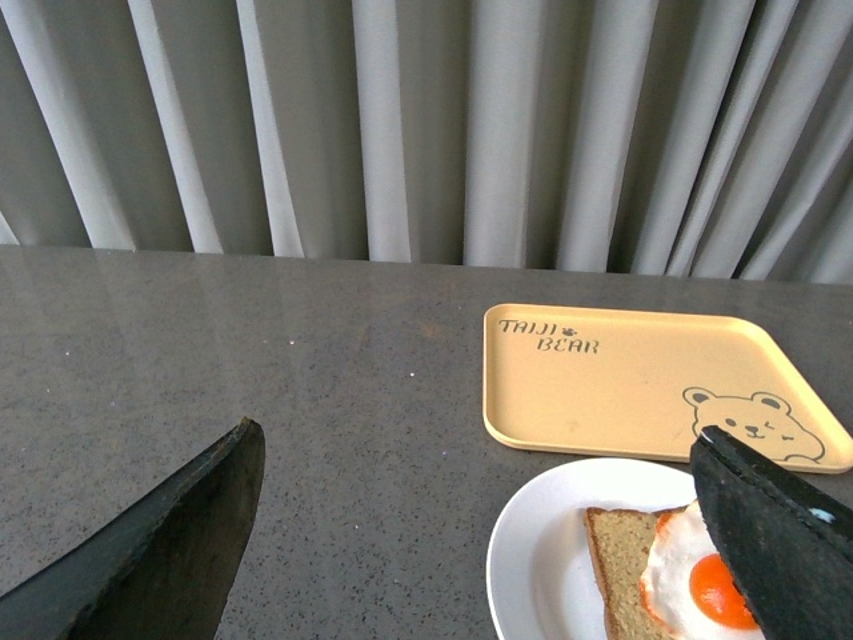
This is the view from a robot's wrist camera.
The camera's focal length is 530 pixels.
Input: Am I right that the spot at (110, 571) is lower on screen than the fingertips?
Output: Yes.
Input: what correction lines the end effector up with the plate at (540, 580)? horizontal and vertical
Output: For a straight-on approach to the plate at (540, 580), shift the end effector 6.3 centimetres right and 23.5 centimetres down.
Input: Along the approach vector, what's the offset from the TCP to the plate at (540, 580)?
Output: In the pointing direction, the distance still to close between the jaws and the plate at (540, 580) is 13.0 centimetres.
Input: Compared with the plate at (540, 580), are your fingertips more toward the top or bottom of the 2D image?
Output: The fingertips are nearer the top of the 2D image than the plate at (540, 580).
